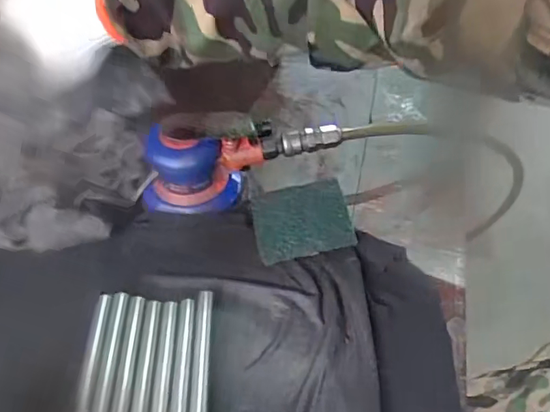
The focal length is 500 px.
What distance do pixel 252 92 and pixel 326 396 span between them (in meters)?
0.353

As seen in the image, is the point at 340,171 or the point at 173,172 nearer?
the point at 173,172

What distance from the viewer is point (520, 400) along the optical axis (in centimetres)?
45.1

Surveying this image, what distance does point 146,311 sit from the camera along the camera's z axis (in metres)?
0.417

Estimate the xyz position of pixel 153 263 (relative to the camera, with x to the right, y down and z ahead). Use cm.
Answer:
(-10.9, 5.1, 45.0)

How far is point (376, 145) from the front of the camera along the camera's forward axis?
0.530 m

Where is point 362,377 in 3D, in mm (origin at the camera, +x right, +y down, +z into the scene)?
(66, 129, 378)

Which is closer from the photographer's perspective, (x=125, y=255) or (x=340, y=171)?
(x=125, y=255)

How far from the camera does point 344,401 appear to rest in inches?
14.48

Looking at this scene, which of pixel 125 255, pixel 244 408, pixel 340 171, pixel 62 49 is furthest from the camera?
pixel 340 171

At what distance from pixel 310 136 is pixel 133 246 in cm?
19.2

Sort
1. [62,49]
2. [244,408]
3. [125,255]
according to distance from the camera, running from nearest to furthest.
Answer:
[244,408]
[62,49]
[125,255]

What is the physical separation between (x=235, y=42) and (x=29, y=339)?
0.299 meters

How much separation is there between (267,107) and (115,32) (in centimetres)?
23.4

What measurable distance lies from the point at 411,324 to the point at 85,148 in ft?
1.085

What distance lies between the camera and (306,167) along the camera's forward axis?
51.6 centimetres

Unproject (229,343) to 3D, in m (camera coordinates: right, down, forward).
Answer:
(-0.037, 0.112, 0.408)

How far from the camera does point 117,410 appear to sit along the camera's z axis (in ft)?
1.272

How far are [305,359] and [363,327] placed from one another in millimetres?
53

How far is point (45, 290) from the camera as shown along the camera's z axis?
44.3cm

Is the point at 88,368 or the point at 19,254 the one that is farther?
the point at 19,254

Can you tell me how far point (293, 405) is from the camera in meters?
0.374

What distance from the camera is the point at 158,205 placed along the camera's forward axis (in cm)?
47.1
